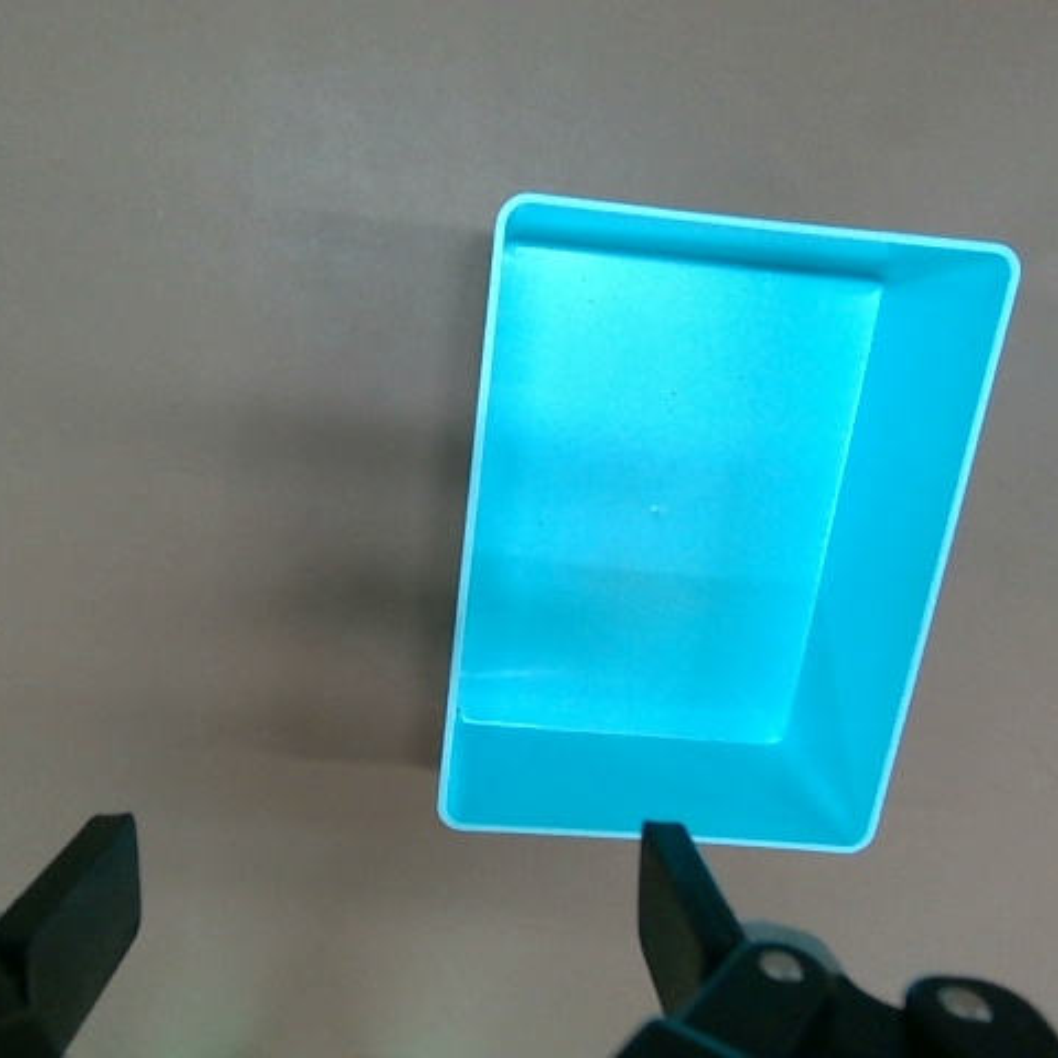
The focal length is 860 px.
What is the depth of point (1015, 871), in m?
0.590
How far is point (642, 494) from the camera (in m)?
0.513
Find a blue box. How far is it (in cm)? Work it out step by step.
Pixel: (933, 552)
Endpoints: (468, 508), (944, 560)
Size in pixels = √((944 - 468)² + (560 - 508)²) = 479 px
Actual size ≈ 25.4 cm
Depth = focal length · actual size / size in pixels = 860 · 25.4 / 479 = 45.6 cm
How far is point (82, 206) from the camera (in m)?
0.462
